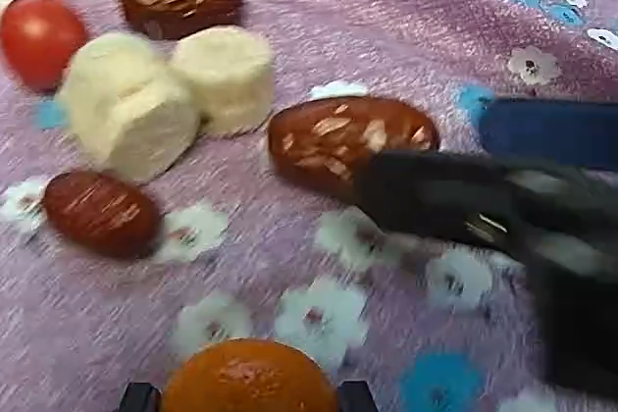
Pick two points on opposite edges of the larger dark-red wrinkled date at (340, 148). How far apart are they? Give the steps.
Real size ≈ 4.7 cm
Edge pixels: (270, 159), (438, 135)
Apparent size = √((438 − 270)² + (159 − 135)²) = 170 px
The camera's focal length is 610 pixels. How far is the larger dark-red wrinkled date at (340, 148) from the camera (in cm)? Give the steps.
Depth = focal length × real size / apparent size = 610 × 4.7 / 170 = 16.9 cm
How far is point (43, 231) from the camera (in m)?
0.158
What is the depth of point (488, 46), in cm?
21.3
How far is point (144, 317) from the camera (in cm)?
14.7
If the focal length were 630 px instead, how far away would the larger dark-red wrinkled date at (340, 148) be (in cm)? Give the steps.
Depth = focal length × real size / apparent size = 630 × 4.7 / 170 = 17.4 cm
